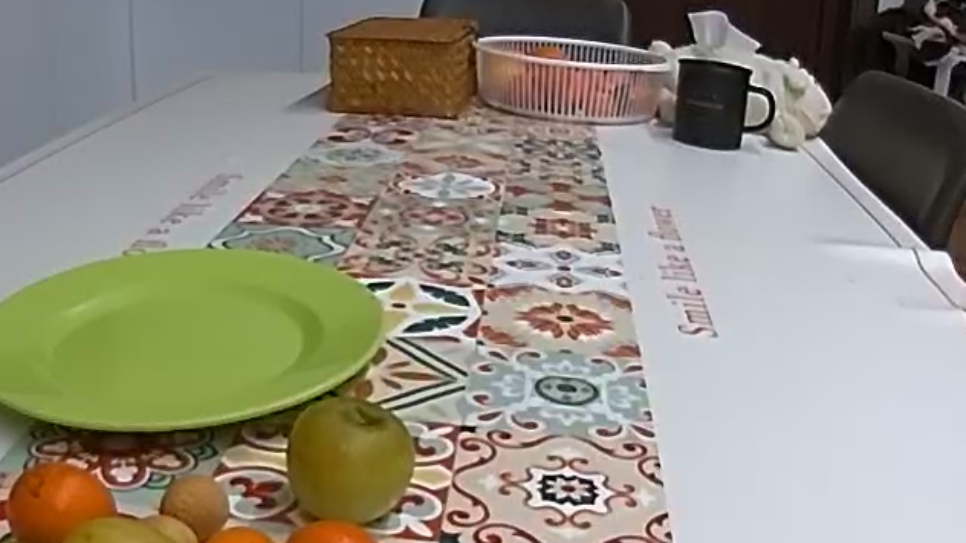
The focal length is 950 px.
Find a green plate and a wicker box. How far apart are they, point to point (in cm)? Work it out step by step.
Green plate: pixel (182, 334), depth ~ 51.0 cm
Wicker box: pixel (395, 65), depth ~ 105.1 cm
Gap in the image plane ~ 37.4 cm
Depth gap = 105.1 - 51.0 = 54.1 cm
Total distance = sqrt(gap in the image plane**2 + depth gap**2) = sqrt(37.4**2 + 54.1**2) = 65.8 cm
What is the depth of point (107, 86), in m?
2.04
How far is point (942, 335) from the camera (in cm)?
55.5
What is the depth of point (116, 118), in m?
1.08
